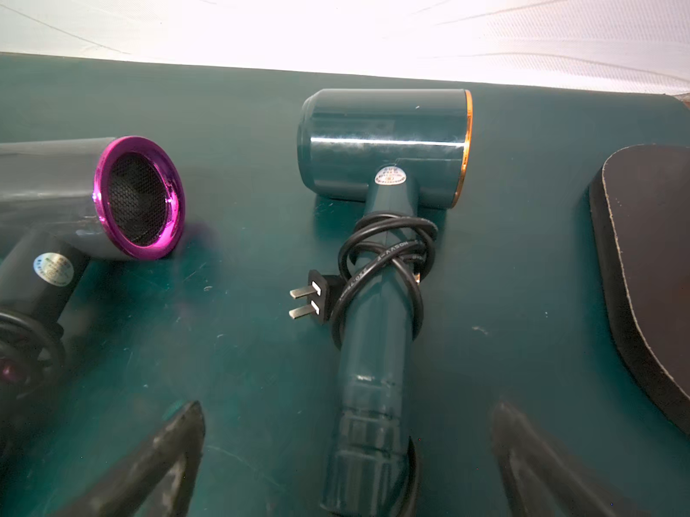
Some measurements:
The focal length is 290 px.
**Question:** The teal hair dryer near 381,142 closer than 0.3 m to the fingertips?
**Answer:** Yes

**Question:** Could you estimate how far the two-pronged plug near 323,289 is from the fingertips of the gripper? Round it.
**Answer:** 0.08 m

**Question:** how much left or right till im lined up with the grey hair dryer near 50,205
Round it.
**Answer:** 0.18 m to the left

**Question:** To center the gripper's aim on the grey hair dryer near 50,205, which vertical direction in the camera picture?
**Answer:** Up

**Question:** If the end effector travels 0.07 m straight along where it's pointed, does it stop short of the grey hair dryer near 50,205?
**Answer:** Yes

